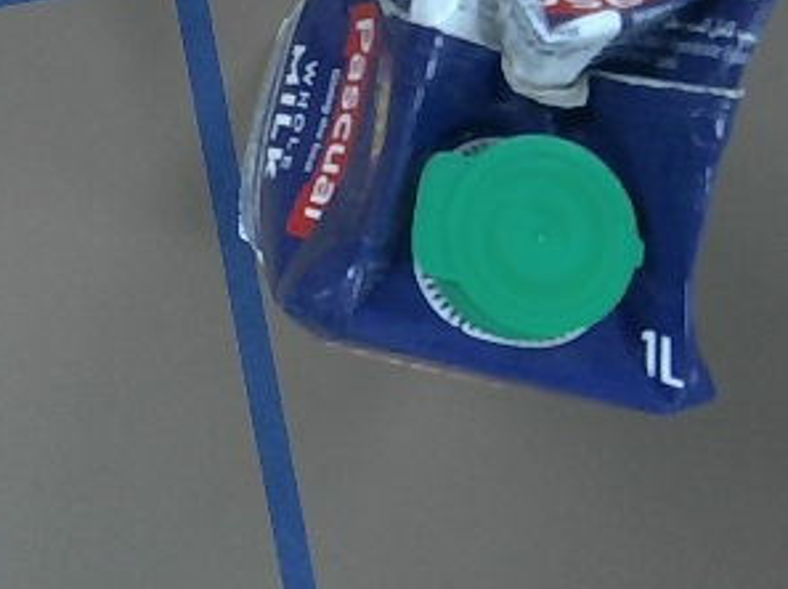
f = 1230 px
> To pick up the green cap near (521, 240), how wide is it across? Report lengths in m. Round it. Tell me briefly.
The green cap near (521, 240) has a width of 0.04 metres.
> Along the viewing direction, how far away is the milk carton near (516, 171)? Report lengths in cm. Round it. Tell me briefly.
The camera sees the milk carton near (516, 171) at a depth of 19 centimetres.
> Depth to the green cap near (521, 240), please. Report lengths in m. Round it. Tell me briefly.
The z-distance from the camera to the green cap near (521, 240) is 0.19 metres.
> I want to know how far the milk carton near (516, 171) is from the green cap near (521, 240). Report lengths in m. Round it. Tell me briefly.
From the milk carton near (516, 171) to the green cap near (521, 240) it is 0.01 metres.
